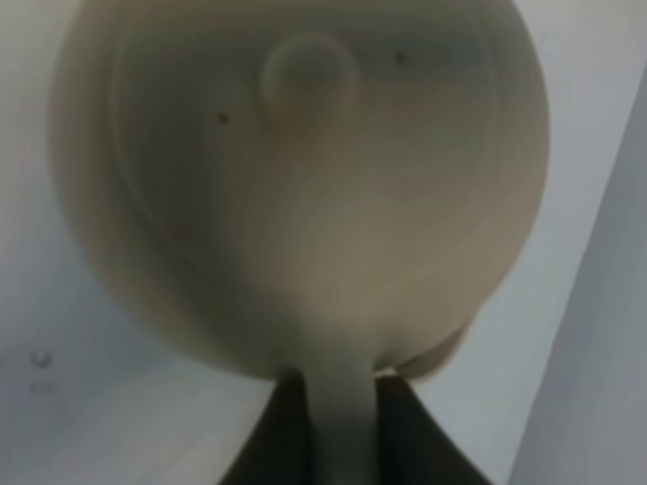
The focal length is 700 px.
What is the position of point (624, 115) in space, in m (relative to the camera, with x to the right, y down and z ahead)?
(0.175, -0.074, 0.414)

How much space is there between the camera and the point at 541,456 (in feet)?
1.64

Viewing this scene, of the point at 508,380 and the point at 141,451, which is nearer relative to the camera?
the point at 141,451

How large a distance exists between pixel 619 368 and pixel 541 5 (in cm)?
25.4

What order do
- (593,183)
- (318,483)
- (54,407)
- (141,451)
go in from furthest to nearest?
(593,183) > (141,451) > (54,407) > (318,483)

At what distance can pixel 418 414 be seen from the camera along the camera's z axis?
10.2cm

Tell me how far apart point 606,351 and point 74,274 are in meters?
0.38

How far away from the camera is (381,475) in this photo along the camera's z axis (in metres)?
0.10

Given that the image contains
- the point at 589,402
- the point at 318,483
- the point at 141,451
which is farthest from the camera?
the point at 589,402

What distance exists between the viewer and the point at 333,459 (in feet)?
0.33

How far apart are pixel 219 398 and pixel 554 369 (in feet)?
1.00

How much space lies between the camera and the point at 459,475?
0.280 feet

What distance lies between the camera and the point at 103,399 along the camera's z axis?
0.22 metres

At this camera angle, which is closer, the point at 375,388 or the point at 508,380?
the point at 375,388

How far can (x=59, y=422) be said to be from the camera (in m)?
0.21

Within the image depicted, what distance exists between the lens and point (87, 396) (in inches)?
8.59

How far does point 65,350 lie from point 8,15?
0.10m

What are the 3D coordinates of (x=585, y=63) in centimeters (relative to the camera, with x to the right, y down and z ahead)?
(13.4, -9.2, 36.5)

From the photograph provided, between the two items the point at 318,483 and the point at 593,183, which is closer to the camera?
the point at 318,483

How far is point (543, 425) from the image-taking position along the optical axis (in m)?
0.49

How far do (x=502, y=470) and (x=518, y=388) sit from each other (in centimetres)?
6.4

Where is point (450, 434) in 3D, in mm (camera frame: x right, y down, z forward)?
(71, 108, 400)

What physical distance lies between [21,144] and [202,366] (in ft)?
0.34
